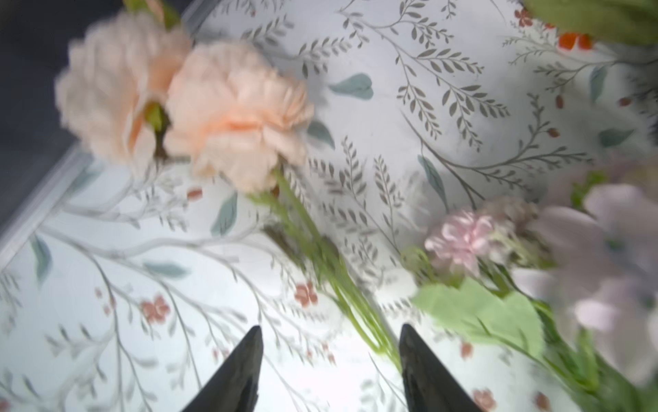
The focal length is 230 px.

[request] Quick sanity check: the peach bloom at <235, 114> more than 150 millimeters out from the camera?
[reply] no
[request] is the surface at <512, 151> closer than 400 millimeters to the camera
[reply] yes
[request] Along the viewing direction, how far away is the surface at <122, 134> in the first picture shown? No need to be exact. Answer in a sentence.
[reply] The image puts the surface at <122, 134> in the first picture shown at a depth of 112 millimeters.
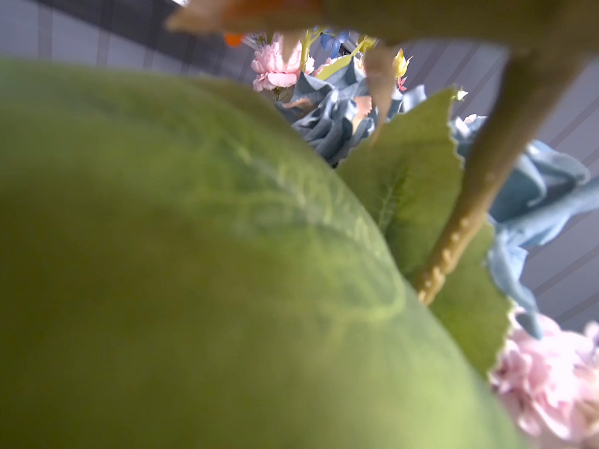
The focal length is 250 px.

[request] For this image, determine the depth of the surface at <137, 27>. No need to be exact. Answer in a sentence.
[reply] From where the picture was taken, the surface at <137, 27> is about 342 millimeters away.
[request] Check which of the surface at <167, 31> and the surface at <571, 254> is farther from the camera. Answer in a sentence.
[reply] Between the surface at <167, 31> and the surface at <571, 254>, the object deeper in the scene is the surface at <571, 254>.
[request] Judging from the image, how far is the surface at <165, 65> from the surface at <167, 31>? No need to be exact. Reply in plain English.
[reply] Straight-line distance, the surface at <165, 65> to the surface at <167, 31>: 44 millimeters.
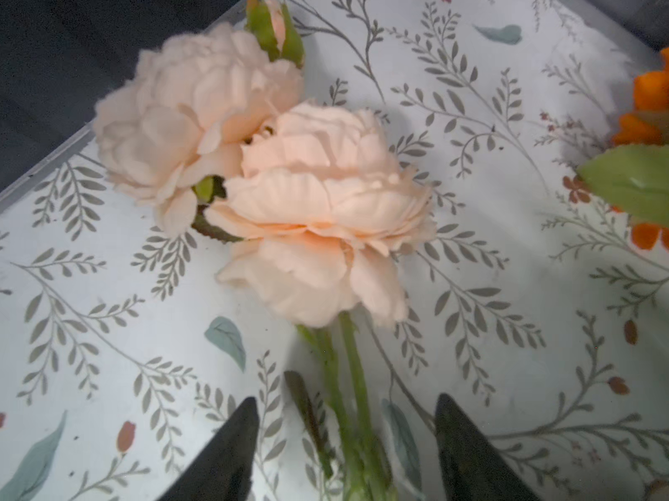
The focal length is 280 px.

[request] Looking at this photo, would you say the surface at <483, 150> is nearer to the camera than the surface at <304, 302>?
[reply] no
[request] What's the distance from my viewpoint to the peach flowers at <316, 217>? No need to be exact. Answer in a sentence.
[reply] The camera sees the peach flowers at <316, 217> at a depth of 78 millimeters.
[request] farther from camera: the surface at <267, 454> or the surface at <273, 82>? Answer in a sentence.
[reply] Of the two, the surface at <267, 454> and the surface at <273, 82>, the farther is the surface at <267, 454>.
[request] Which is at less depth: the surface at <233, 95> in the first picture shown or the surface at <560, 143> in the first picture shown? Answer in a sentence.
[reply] Between the surface at <233, 95> in the first picture shown and the surface at <560, 143> in the first picture shown, the lens is nearest to the surface at <233, 95> in the first picture shown.
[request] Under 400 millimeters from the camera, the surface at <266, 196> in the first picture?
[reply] yes
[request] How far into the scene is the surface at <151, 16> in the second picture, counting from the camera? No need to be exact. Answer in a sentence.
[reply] Measured from the camera, the surface at <151, 16> in the second picture is 344 millimeters away.
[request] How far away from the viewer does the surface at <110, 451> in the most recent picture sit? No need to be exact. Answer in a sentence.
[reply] The depth of the surface at <110, 451> in the most recent picture is 110 millimeters.
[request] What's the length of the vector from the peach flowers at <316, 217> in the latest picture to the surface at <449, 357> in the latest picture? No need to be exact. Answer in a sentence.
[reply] The straight-line distance between the peach flowers at <316, 217> in the latest picture and the surface at <449, 357> in the latest picture is 84 millimeters.
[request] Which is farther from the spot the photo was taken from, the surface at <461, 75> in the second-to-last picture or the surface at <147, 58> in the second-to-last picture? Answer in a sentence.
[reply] Between the surface at <461, 75> in the second-to-last picture and the surface at <147, 58> in the second-to-last picture, the more distant from the lens is the surface at <461, 75> in the second-to-last picture.
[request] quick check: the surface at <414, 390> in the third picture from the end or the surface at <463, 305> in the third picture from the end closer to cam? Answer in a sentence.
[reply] Between the surface at <414, 390> in the third picture from the end and the surface at <463, 305> in the third picture from the end, the one that comes first in depth is the surface at <414, 390> in the third picture from the end.
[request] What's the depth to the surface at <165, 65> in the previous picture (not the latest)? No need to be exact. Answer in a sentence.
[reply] From where the picture was taken, the surface at <165, 65> in the previous picture (not the latest) is about 394 millimeters away.
